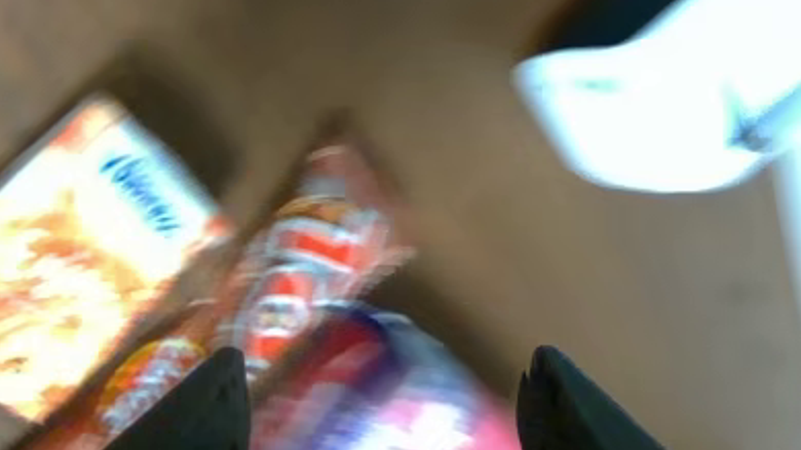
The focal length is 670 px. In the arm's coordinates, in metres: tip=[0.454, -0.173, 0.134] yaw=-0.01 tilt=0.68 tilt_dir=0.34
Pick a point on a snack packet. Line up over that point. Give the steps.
Snack packet: pixel (11, 301)
Going straight down, the gripper lands at: (140, 198)
Gap right in the image ~ -0.032 m
Gap up in the image ~ -0.022 m
Image right, in the arm's axes = (cos(yaw), sin(yaw)) = (cos(-0.01), sin(-0.01)) = (1.000, -0.010)
Image up, in the arm's axes = (-sin(yaw), cos(yaw)) = (0.010, 1.000)
Move = gap right * image right + gap up * image up = -0.032 * (1.000, -0.010) + (-0.022) * (0.010, 1.000) = (-0.032, -0.022) m
New position = tip + move = (0.454, -0.173) + (-0.032, -0.022) = (0.422, -0.195) m
Length of the move = sqrt((-0.032)**2 + (-0.022)**2) = 0.039 m
Lined up already (within 0.02 m)? 0.039 >= 0.02, so no
